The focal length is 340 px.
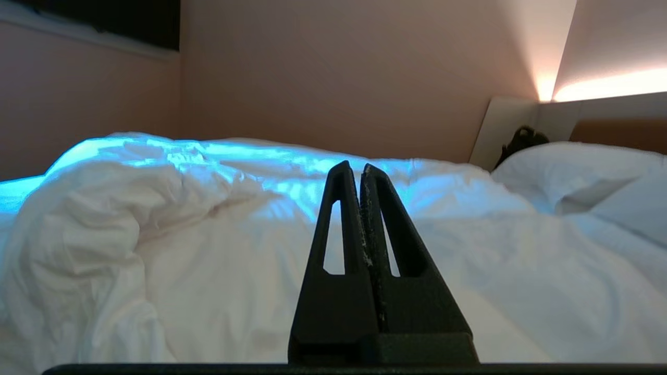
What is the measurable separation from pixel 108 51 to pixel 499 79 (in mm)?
2595

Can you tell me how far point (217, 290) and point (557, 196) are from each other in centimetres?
117.7

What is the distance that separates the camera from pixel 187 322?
425mm

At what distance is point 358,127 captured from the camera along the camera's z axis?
8.552 feet

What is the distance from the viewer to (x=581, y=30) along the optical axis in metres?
2.189

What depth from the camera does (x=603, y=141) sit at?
5.247ft

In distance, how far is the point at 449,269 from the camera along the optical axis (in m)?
0.483

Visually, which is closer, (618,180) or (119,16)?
(618,180)

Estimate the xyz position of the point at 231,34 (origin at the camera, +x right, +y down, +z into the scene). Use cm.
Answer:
(-78.0, -116.7, 252.7)

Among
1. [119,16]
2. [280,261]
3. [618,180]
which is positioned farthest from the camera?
[119,16]

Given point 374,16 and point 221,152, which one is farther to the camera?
point 374,16

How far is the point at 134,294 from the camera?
0.410 meters

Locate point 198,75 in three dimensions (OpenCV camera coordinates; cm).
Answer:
(-107.3, -89.5, 265.2)

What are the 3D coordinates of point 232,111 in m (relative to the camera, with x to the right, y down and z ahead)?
(-0.821, -0.623, 2.695)

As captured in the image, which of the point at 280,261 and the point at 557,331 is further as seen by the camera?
the point at 280,261

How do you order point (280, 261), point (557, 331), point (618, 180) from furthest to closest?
1. point (618, 180)
2. point (280, 261)
3. point (557, 331)

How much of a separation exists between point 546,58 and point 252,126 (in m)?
2.213

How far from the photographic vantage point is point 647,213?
0.883 meters

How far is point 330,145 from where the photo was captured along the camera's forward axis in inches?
105.06

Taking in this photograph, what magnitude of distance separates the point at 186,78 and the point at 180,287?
8.554ft

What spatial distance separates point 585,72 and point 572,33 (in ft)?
1.312

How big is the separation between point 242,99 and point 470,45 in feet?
5.715

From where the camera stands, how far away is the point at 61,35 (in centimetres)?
176.6
